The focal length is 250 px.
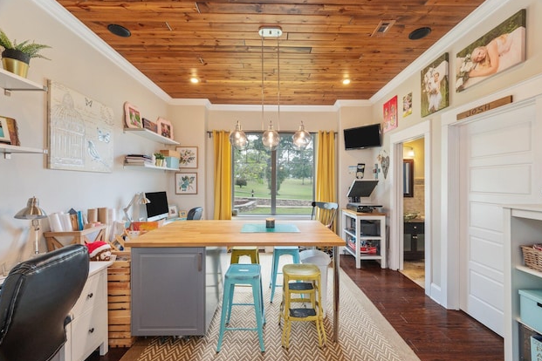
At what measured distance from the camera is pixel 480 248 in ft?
7.85

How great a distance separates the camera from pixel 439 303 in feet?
9.03

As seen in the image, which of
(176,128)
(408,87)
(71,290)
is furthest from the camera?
(176,128)

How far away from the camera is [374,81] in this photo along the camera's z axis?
375 cm

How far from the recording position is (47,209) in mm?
2061

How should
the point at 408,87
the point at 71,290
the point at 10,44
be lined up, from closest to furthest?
the point at 71,290 → the point at 10,44 → the point at 408,87

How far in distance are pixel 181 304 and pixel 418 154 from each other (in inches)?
182

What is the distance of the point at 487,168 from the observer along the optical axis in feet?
7.56

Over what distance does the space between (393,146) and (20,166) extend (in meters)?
4.26

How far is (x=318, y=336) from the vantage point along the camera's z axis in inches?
85.0

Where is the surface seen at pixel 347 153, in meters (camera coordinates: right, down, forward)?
(1.44, -0.50, 4.69)

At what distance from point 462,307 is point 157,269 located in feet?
9.94

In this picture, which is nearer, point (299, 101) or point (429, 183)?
point (429, 183)

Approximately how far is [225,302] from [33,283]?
1.29 m

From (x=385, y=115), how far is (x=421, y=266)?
99.0 inches

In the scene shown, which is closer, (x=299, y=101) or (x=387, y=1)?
(x=387, y=1)

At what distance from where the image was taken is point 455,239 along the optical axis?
8.54ft

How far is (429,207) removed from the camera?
2970mm

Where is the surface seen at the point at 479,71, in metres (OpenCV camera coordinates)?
(1.85, -0.96, 2.22)

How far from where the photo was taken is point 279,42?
8.69 ft

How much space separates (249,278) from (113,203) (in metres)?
2.00

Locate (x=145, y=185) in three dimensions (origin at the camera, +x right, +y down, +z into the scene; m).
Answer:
(-1.86, 0.07, 3.74)

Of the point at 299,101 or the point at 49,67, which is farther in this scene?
the point at 299,101
